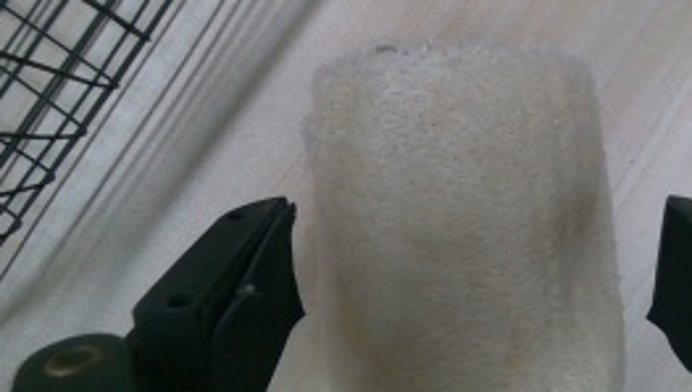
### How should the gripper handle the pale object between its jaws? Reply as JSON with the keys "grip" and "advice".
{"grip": "gentle but secure", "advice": "Close the jaws on its left and right sides, letting it compress a little, then lift slowly without crushing it."}

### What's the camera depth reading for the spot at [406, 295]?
9.9 centimeters

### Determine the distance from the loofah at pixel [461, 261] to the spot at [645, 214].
9.5 centimeters

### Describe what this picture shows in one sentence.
A cream loofah sponge lies on a pale, wood-grained surface between two black gripper jaws, with part of a black wire basket in the top left corner.

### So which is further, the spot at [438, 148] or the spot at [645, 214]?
the spot at [645, 214]

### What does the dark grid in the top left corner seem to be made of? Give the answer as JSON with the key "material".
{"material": "metal wire"}

